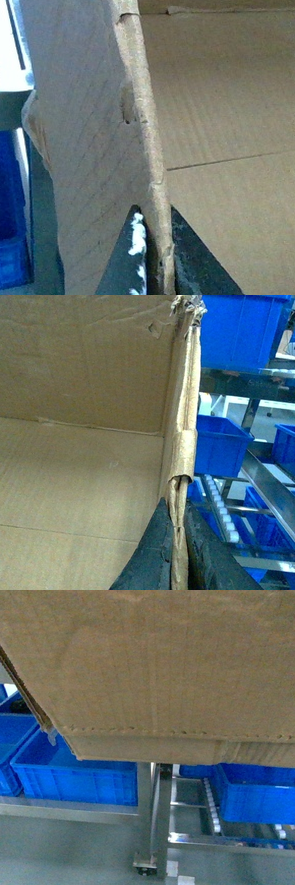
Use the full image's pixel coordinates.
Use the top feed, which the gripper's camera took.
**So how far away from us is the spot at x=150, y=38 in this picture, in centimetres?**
34.8cm

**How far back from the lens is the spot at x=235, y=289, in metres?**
0.072m

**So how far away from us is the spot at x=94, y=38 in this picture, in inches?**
4.4in

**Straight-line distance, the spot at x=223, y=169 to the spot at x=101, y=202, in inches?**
7.9in

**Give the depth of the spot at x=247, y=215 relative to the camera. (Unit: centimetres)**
30.3cm

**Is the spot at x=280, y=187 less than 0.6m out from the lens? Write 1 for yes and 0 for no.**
1

